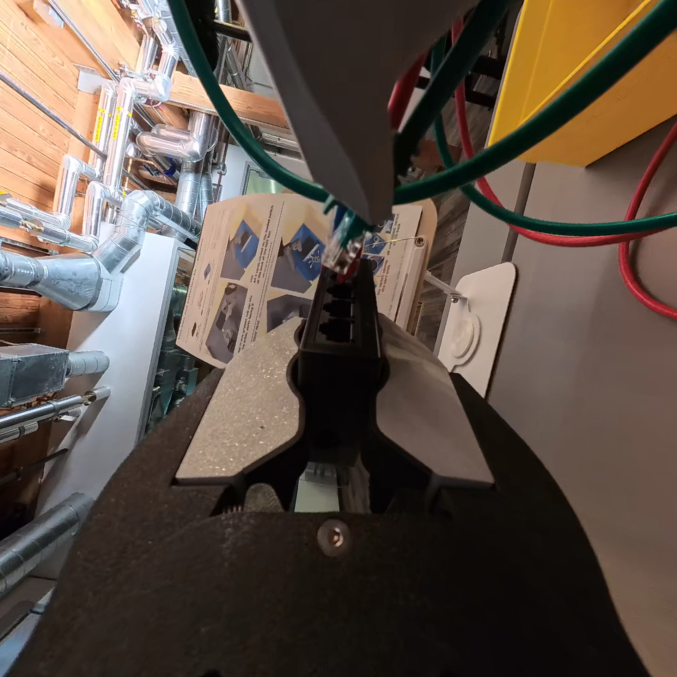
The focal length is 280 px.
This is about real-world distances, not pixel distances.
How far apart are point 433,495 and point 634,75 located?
0.315 metres

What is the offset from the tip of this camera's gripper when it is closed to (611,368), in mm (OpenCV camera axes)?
(222, 33, 86)

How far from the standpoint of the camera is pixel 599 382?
23.6 cm

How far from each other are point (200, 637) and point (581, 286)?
0.358 metres

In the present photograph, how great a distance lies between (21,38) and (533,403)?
372.3 cm

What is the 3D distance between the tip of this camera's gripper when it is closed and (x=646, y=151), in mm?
318

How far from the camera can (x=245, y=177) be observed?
153.05 inches

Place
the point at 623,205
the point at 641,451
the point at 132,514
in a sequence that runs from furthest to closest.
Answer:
the point at 623,205 > the point at 641,451 > the point at 132,514

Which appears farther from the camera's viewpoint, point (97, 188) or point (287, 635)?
point (97, 188)

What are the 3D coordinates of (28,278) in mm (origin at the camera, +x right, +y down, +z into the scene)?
(-2005, -389, 1838)

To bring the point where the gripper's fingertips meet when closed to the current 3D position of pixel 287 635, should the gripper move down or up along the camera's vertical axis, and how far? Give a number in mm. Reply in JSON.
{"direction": "down", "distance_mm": 49}

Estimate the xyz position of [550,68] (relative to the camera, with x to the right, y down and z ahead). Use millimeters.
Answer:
(221, -282, 297)

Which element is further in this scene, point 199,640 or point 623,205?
point 623,205

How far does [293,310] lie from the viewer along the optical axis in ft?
1.350

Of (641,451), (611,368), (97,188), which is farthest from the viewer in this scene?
(97,188)

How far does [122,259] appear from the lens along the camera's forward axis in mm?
2430

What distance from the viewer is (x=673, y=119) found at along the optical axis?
22.5 cm

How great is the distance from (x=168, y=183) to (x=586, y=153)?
170.55 inches

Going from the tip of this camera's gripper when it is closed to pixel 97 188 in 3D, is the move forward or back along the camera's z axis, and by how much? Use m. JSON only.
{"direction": "forward", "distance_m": 2.032}

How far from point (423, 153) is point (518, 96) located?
111.90 inches

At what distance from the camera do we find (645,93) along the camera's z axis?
0.209 m

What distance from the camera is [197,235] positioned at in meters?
3.094

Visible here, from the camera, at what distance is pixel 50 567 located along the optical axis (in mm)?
2545

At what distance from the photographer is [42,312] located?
257.0 cm

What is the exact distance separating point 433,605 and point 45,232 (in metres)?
2.720

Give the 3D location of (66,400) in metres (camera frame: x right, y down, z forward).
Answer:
(-2.088, 0.477, 2.177)

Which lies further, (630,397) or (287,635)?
(630,397)
